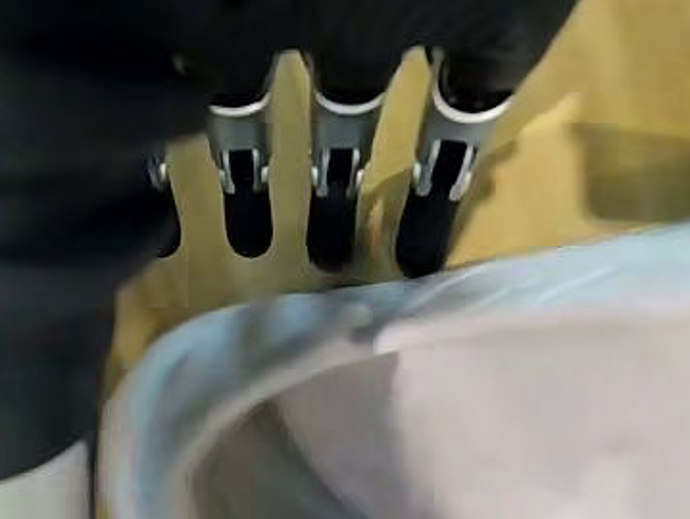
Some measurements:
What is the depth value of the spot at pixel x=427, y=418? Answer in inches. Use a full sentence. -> Measured from the camera, the spot at pixel x=427, y=418 is 5.6 in away.
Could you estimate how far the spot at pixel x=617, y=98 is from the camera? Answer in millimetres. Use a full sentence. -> The camera sees the spot at pixel x=617, y=98 at a depth of 160 mm.
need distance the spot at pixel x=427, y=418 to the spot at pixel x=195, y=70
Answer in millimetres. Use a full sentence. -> The distance from the spot at pixel x=427, y=418 to the spot at pixel x=195, y=70 is 102 mm.
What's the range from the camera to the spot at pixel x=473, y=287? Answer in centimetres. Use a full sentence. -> From where the picture was taken, the spot at pixel x=473, y=287 is about 13.0 cm away.
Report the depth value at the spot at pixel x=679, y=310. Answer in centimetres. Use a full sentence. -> From the lens, the spot at pixel x=679, y=310 is about 13.4 cm away.
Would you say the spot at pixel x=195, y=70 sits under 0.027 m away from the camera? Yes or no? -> No.
